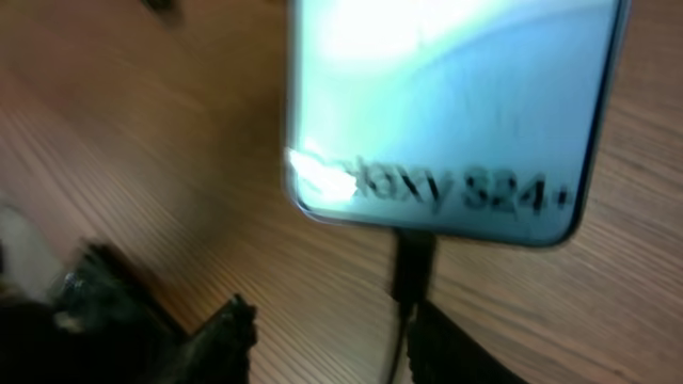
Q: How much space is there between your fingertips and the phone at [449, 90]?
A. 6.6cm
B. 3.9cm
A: A.
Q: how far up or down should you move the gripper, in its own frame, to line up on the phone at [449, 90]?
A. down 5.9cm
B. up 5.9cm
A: B.
